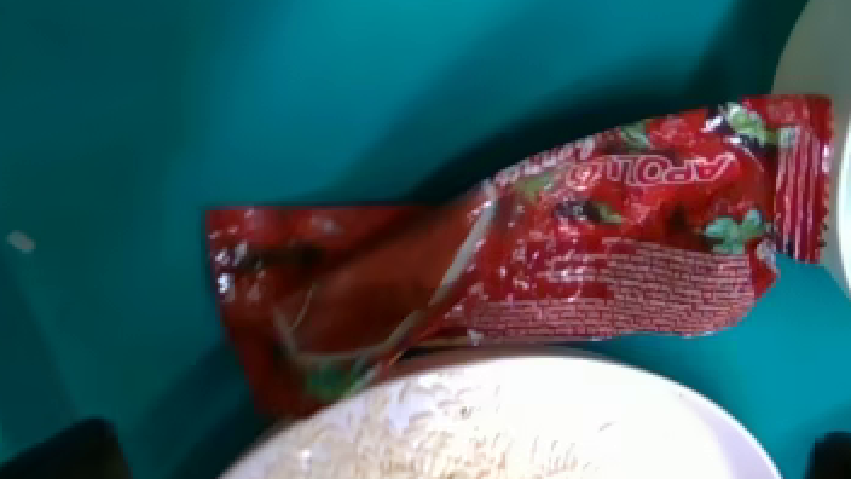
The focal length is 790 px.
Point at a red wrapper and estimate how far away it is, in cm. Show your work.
Location: (620, 240)
Endpoints: (223, 319), (827, 195)
Apparent size = √((827 − 223)² + (319 − 195)²) = 617 px
Physical size ≈ 13.2 cm
Distance from the camera = focal length × physical size ÷ apparent size = 790 × 13.2 ÷ 617 = 16.9 cm
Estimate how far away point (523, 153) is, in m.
0.192
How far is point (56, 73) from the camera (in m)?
0.164
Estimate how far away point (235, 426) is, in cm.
20.2
